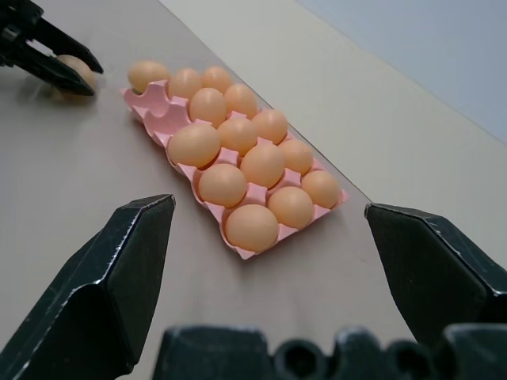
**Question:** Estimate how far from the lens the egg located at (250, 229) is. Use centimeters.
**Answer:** That's 23.9cm.

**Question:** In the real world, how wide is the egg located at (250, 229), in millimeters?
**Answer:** About 41mm across.

